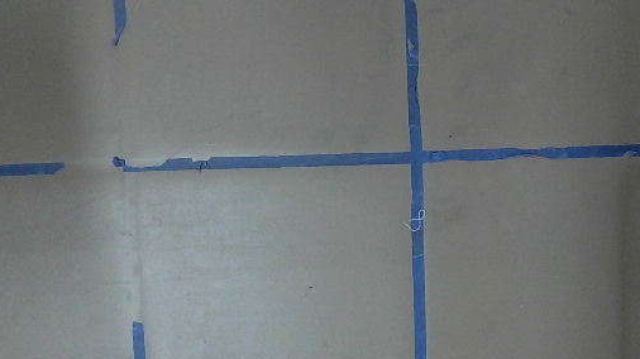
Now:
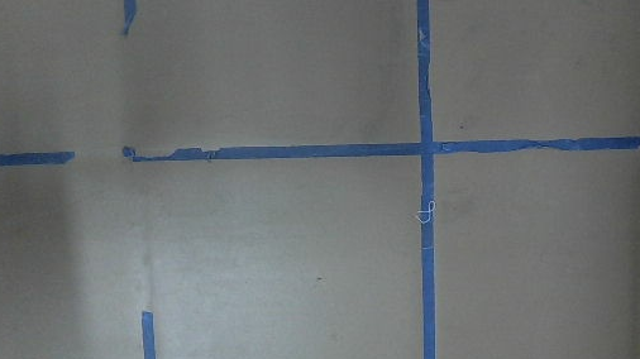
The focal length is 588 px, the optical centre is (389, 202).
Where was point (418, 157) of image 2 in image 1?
[408, 166]
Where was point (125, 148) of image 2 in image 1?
[116, 158]
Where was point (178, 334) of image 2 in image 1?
[169, 344]
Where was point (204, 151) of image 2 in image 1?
[194, 160]
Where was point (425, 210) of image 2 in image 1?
[415, 218]
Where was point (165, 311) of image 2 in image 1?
[155, 321]
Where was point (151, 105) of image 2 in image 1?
[141, 116]
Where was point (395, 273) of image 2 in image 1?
[386, 281]
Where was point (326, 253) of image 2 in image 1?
[318, 262]
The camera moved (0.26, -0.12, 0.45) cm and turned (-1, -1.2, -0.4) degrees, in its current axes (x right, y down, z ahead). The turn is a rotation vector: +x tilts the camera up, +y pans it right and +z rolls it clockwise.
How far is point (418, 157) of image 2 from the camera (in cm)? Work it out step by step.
Same point in image 1: (408, 166)
Lens distortion: small
Corrected for the turn = (408, 166) rotated by (1, 1.2, 0.4) degrees = (421, 156)
Disparity in x = 421 − 418 = 3 px, too small to triangulate
Estimated depth ≈ 49.3 cm
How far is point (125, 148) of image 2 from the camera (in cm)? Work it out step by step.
Same point in image 1: (116, 158)
Lens distortion: small
Corrected for the turn = (116, 158) rotated by (1, 1.2, 0.4) degrees = (131, 146)
Disparity in x = 131 − 125 = 6 px, too small to triangulate
Estimated depth ≈ 50.0 cm
